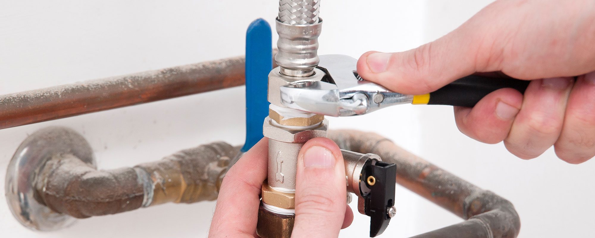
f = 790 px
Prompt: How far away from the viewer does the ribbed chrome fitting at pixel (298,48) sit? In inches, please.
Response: roughly 13.8 inches

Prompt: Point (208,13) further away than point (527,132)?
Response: yes

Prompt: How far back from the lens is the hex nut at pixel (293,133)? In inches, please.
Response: roughly 14.3 inches

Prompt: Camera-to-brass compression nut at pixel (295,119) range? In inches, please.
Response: roughly 14.3 inches

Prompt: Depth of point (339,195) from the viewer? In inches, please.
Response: roughly 14.2 inches

